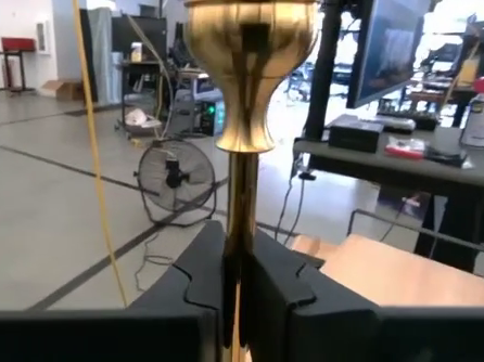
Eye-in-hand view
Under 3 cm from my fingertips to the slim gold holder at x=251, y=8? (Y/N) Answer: N
